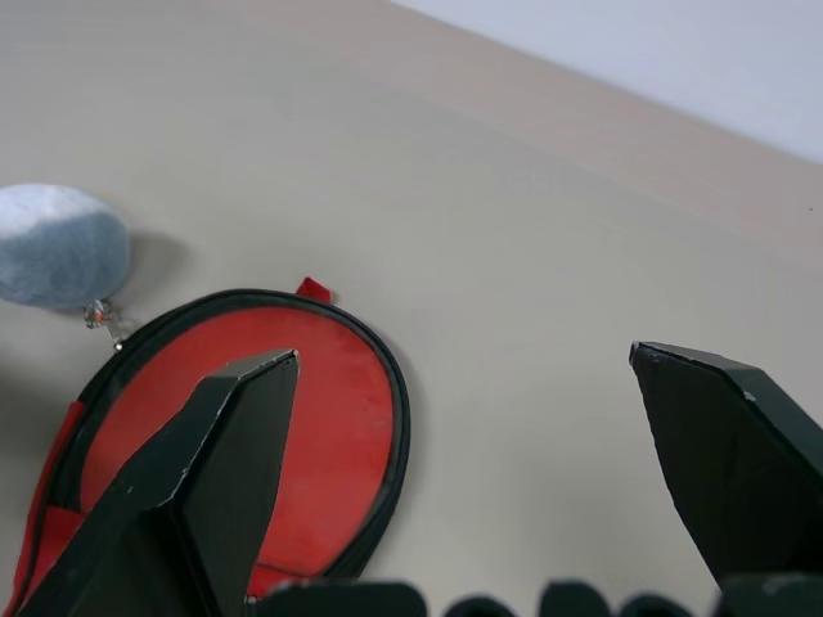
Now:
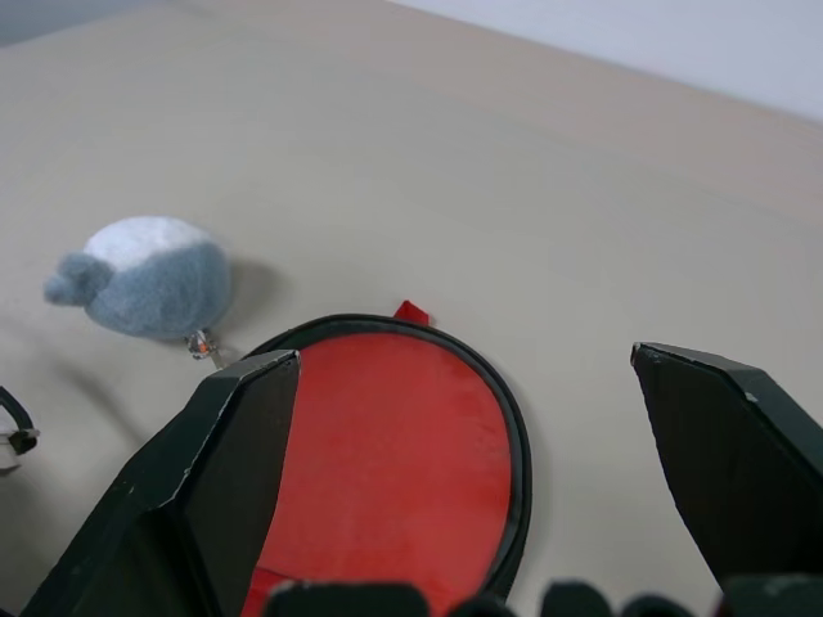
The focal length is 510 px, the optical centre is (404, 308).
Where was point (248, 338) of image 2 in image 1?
[149, 310]
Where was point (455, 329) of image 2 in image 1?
[353, 306]
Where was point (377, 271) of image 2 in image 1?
[282, 248]
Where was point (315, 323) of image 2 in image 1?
[215, 296]
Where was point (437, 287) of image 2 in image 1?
[340, 265]
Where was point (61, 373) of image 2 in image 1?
out of view
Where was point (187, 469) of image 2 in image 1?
on the gripper
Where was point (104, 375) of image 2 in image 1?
out of view
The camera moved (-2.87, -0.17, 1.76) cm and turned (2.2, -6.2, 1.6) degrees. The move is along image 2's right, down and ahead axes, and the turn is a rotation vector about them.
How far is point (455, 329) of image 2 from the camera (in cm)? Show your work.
In image 1: (353, 306)
Lens distortion: small
Corrected for the turn = (353, 306) rotated by (-2.2, 6.2, -1.6) degrees = (409, 326)
Parallax in x = 409 - 455 = -46 px
Pixels from centre = 409 - 404 = 5 px
Depth = (focal length × move right - pixels from centre × move ahead) / parallax = (510 × (-2.87) - 5 × 1.76) / (-46) = (-1463.7 - 8.8) / (-46) = -1472.5 / (-46) = 32.0 cm
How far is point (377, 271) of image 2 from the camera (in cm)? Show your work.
In image 1: (282, 248)
Lens distortion: small
Corrected for the turn = (282, 248) rotated by (-2.2, 6.2, -1.6) degrees = (338, 271)
Parallax in x = 338 - 377 = -39 px
Pixels from centre = 338 - 404 = -66 px
Depth = (focal length × move right - pixels from centre × move ahead) / parallax = (510 × (-2.87) - (-66) × 1.76) / (-39) = (-1463.7 - (-116.16)) / (-39) = -1347.54 / (-39) = 34.6 cm
